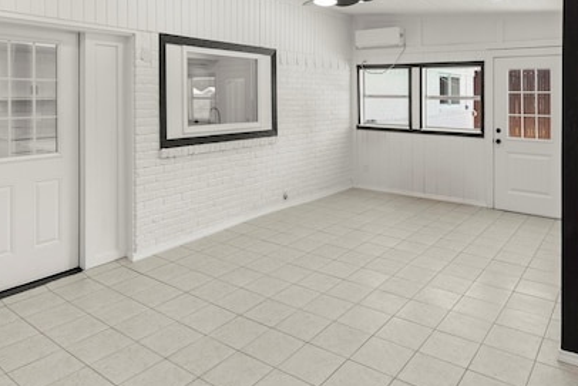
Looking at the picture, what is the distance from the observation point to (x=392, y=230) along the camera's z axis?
5382mm

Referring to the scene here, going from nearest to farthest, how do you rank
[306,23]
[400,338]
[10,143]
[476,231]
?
1. [400,338]
2. [10,143]
3. [476,231]
4. [306,23]

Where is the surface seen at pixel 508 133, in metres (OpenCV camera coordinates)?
(3.00, -0.82, 6.22)

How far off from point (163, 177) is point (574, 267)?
11.6ft

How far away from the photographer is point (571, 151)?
2.52 m

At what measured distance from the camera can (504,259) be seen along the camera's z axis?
4.38 metres

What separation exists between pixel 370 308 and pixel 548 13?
15.3 feet

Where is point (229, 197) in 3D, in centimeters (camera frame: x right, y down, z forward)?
(-68, 4, 547)

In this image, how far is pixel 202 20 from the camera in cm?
482

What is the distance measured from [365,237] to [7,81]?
3.61 meters

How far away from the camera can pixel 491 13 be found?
19.5 feet

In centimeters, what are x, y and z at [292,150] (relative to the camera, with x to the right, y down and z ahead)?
(5, -60, 639)

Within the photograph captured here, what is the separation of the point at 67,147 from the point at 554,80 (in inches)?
222

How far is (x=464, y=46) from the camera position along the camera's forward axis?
20.8 ft

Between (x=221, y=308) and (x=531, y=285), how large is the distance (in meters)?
2.48

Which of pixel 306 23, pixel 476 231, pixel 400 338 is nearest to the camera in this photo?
pixel 400 338

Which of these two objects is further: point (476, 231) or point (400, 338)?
point (476, 231)

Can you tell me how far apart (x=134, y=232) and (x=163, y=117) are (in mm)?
1127

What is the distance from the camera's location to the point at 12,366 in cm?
276

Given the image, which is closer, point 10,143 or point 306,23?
point 10,143

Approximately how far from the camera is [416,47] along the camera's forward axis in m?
6.74

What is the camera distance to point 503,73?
20.1 feet

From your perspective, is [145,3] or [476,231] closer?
[145,3]
